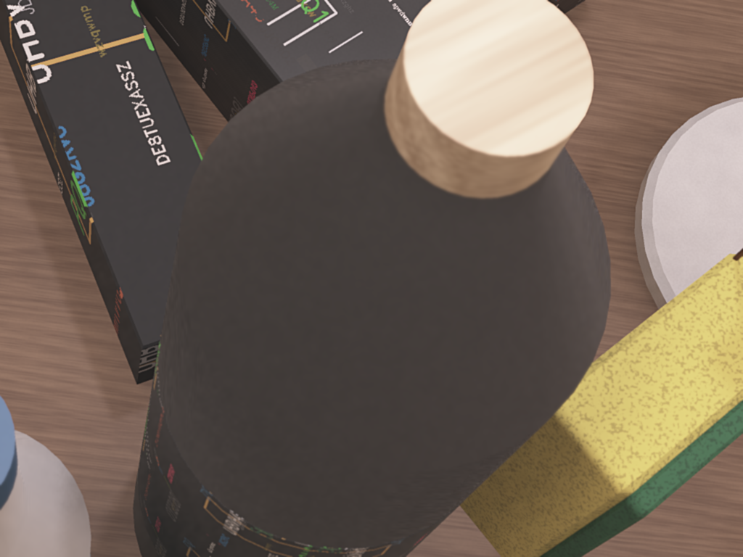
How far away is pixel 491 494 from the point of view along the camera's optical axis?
429mm

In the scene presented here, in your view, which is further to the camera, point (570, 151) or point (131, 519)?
point (570, 151)

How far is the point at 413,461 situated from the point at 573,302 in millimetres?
43

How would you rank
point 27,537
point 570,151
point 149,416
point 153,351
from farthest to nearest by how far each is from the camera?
1. point 570,151
2. point 153,351
3. point 149,416
4. point 27,537

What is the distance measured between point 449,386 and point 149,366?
251mm

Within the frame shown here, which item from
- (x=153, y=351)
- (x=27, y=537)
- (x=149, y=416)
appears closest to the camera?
(x=27, y=537)

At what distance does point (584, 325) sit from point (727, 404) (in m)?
0.085

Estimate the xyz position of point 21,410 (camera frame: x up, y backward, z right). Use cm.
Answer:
(-4.4, -52.3, -11.7)

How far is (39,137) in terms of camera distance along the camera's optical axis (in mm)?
557

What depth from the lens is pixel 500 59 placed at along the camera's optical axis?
0.791ft

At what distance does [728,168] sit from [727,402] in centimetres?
23.5

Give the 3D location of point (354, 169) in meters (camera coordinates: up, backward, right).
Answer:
(0.018, -0.264, -0.003)

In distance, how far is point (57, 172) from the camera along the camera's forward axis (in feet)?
1.783

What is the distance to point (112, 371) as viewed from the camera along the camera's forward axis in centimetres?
53.4

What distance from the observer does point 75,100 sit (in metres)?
0.523

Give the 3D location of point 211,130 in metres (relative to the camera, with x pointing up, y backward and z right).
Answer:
(0.054, -0.572, -0.058)

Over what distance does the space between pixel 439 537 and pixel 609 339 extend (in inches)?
3.91

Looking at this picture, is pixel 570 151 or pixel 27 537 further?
pixel 570 151

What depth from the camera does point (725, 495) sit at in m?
0.558

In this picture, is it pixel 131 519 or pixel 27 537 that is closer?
pixel 27 537

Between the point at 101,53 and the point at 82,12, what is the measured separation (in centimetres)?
1.7

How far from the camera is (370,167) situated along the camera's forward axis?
26.1cm

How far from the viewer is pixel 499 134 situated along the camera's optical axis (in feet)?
0.776
